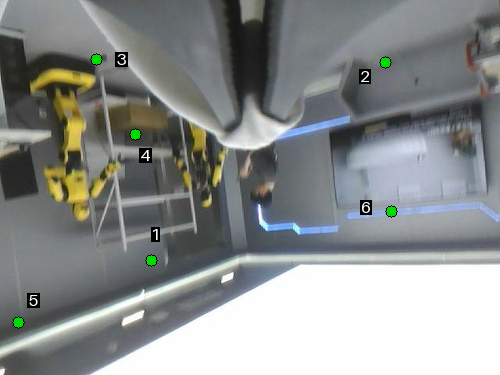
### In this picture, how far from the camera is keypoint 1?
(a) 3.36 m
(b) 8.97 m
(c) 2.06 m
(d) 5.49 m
(d) 5.49 m

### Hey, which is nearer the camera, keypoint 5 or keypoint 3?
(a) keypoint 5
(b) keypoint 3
(b) keypoint 3

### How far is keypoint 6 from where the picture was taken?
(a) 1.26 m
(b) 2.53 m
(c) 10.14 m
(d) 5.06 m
(d) 5.06 m

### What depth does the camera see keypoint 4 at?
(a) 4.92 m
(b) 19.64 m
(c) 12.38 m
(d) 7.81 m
(a) 4.92 m

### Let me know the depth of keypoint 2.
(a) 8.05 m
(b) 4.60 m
(b) 4.60 m

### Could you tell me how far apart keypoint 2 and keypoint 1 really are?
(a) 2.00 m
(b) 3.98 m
(b) 3.98 m

